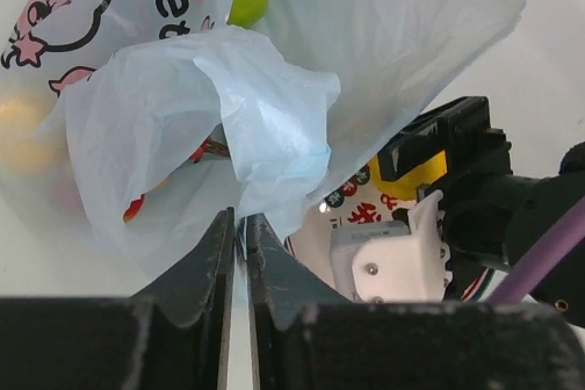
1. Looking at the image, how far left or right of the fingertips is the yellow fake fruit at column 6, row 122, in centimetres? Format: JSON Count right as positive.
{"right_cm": -18.8}
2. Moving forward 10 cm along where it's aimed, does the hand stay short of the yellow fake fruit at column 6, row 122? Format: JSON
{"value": true}
